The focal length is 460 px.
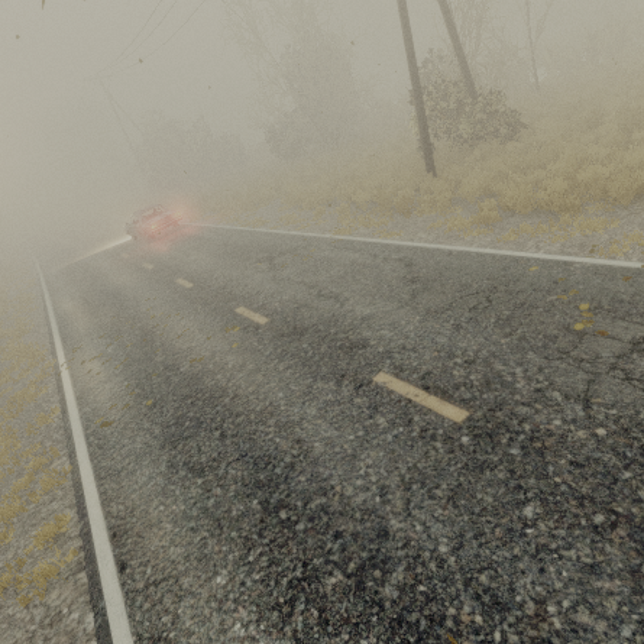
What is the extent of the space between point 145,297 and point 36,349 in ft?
11.3

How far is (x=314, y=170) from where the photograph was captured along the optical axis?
80.5 ft

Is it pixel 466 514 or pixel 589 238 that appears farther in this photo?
pixel 589 238

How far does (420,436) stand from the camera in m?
4.89

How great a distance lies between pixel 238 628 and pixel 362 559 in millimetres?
1143

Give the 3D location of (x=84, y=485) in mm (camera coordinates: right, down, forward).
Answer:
(-3297, 2251, 6850)

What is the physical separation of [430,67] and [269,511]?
2075cm

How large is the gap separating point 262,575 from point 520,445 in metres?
2.61

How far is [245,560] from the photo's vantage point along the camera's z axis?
179 inches

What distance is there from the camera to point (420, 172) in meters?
14.9

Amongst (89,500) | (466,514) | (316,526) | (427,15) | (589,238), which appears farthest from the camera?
(427,15)

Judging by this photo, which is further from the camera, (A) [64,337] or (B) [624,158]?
(A) [64,337]

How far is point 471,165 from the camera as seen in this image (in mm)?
14268

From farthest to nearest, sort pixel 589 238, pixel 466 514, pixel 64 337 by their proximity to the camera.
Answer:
pixel 64 337
pixel 589 238
pixel 466 514

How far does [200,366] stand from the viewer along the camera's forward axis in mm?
8451

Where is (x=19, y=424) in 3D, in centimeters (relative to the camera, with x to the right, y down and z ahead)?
(-618, 206, 1004)

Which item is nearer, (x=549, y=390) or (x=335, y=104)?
(x=549, y=390)

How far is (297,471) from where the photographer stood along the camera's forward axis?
17.1 ft

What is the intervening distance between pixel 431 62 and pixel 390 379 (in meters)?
19.4

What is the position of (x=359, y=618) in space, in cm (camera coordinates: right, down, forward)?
(29, 221, 363)

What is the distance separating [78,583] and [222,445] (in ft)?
6.60

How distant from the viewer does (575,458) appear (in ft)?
13.0
